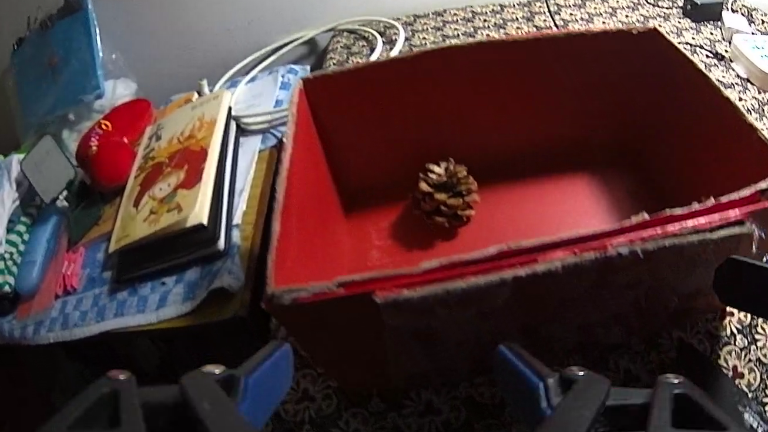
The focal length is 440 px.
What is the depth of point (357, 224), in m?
0.365
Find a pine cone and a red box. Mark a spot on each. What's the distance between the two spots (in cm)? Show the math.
Pine cone: at (445, 195), depth ≈ 32.4 cm
Red box: at (621, 174), depth ≈ 34.4 cm
Gap across the image ≈ 16.1 cm
Depth gap = 34.4 − 32.4 = 2.0 cm
Total distance = √(gap across the image² + depth gap²) = √(16.1² + 2.0²) = 16.2 cm
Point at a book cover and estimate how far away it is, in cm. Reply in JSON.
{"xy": [167, 195], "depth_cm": 41.2}
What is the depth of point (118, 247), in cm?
39.9
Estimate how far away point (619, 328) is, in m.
0.240
